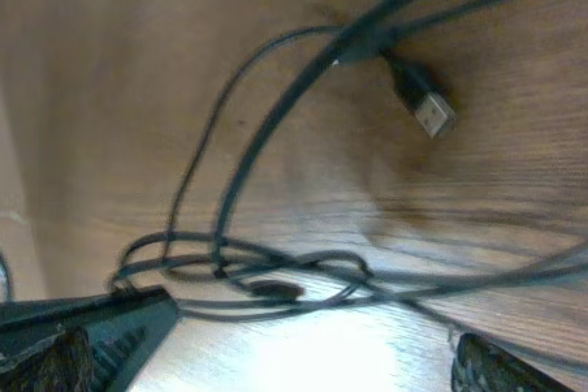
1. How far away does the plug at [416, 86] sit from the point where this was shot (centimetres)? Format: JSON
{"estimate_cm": 18.2}
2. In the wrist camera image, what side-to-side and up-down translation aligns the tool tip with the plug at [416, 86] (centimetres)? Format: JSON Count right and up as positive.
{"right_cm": 6.0, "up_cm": 3.9}
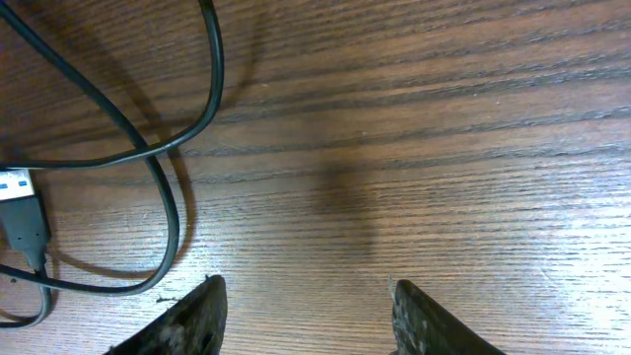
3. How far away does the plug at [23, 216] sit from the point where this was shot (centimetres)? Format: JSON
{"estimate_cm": 14.6}
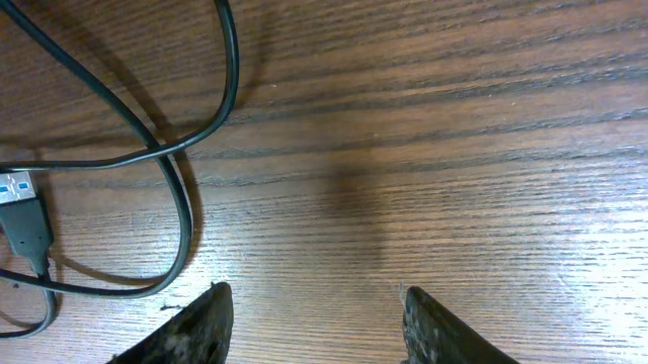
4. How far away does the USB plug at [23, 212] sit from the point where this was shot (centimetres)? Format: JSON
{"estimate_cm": 14.4}
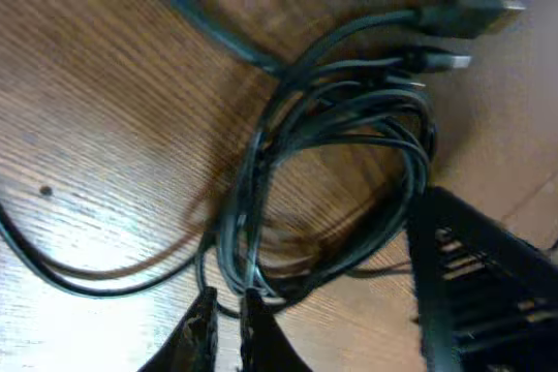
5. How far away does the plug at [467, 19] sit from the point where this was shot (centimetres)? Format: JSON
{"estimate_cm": 12.2}
